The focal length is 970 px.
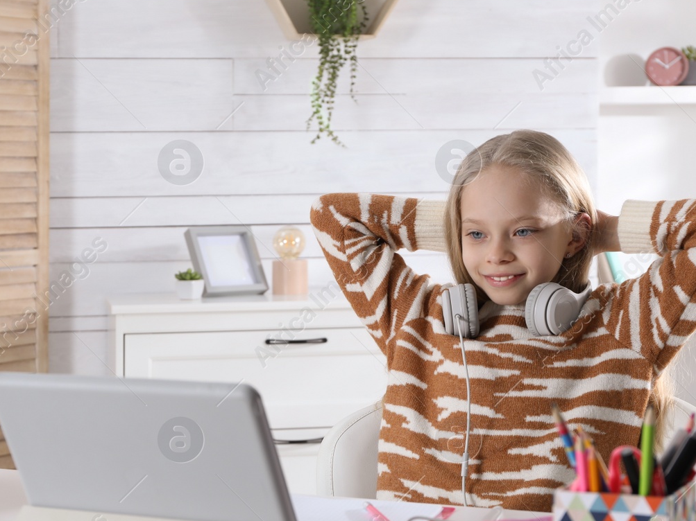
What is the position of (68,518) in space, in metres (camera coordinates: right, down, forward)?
(-0.26, 0.24, 0.88)

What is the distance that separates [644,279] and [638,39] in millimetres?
2351

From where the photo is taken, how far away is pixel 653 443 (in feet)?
2.31

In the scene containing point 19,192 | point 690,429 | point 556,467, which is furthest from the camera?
point 19,192

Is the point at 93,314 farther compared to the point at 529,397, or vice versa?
the point at 93,314

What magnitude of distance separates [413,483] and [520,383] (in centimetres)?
21

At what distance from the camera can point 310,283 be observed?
3203 millimetres

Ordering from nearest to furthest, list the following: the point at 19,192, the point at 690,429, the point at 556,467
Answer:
1. the point at 690,429
2. the point at 556,467
3. the point at 19,192

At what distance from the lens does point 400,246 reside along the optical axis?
167 cm

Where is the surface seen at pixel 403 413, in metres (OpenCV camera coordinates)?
(0.08, 0.22, 1.41)

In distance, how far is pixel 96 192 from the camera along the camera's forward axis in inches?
121

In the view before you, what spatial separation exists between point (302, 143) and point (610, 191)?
1.15 metres

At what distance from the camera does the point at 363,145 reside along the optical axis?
10.6 ft

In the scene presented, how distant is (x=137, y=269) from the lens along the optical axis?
10.2ft

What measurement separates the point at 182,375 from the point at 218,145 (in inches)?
31.5

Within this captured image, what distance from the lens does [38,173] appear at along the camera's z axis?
2.90m

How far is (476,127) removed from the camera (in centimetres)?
327

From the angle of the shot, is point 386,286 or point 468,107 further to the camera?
point 468,107

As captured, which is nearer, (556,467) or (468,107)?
(556,467)

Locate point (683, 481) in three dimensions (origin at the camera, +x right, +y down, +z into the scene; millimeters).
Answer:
(254, 167, 737)

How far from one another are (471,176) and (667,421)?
0.46 metres

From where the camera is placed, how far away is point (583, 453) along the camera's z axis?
75 cm

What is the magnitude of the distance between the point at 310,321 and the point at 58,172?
961 mm
